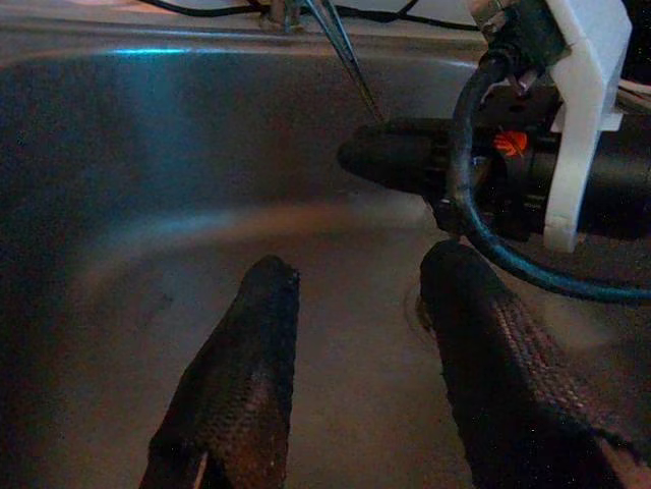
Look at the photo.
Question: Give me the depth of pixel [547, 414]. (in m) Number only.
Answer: 0.06

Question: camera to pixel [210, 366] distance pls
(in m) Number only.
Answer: 0.07

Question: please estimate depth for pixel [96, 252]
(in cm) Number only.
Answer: 30

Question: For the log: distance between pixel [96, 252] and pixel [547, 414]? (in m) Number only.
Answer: 0.32

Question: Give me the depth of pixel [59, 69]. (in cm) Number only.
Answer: 25

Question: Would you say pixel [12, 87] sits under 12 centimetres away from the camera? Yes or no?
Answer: no

